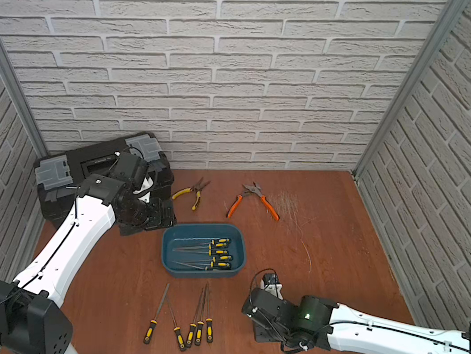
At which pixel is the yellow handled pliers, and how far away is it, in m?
(198, 187), 1.173 m
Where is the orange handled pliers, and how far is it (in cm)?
(248, 190), 116.3 cm
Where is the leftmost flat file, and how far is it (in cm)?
(148, 335), 84.0 cm
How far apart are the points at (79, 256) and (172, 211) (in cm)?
27.5
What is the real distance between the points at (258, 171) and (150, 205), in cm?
63.5
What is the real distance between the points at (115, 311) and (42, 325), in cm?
49.3
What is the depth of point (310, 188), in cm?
120.7
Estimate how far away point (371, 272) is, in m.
0.971
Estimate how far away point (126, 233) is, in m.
0.731
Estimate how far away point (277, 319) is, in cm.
60.0
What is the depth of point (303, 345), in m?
0.554
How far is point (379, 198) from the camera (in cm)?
115.0
